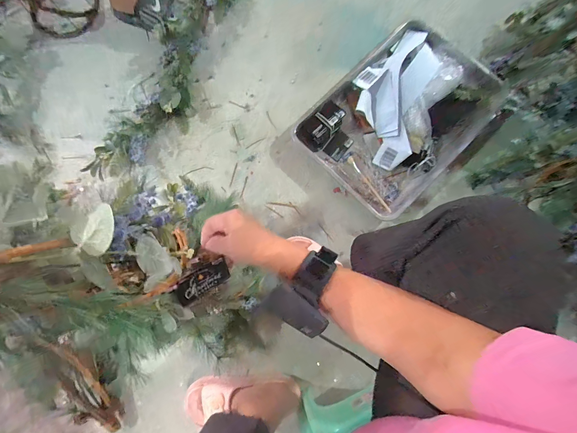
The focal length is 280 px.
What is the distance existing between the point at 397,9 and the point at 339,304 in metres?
0.904

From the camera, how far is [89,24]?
82.6cm

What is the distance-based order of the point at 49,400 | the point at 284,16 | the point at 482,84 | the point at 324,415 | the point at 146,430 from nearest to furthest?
the point at 324,415 < the point at 49,400 < the point at 146,430 < the point at 482,84 < the point at 284,16

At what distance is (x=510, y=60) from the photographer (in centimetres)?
75.4

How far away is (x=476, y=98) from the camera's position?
2.486ft

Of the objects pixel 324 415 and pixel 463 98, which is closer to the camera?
pixel 324 415

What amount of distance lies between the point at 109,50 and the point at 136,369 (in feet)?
2.875

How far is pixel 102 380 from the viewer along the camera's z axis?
0.624 meters

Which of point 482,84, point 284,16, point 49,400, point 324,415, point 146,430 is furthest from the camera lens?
point 284,16

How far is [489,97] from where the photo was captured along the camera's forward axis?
0.704 meters

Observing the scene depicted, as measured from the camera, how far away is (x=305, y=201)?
0.718 metres

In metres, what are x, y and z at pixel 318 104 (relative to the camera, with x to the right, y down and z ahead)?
(0.075, -0.279, 0.696)

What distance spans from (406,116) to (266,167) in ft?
1.256

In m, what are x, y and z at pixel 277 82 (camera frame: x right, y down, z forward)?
(-0.031, -0.380, 0.790)

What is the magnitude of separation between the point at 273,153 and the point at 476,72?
60.5 cm

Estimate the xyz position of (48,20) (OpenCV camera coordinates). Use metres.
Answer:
(-0.711, -0.580, 0.826)

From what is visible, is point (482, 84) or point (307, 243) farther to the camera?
point (482, 84)

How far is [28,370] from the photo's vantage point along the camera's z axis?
555mm

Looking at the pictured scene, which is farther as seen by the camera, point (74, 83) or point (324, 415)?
point (74, 83)

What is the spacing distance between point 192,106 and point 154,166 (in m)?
0.198

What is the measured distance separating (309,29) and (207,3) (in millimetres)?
286

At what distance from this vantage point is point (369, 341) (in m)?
0.292

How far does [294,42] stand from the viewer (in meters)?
0.780
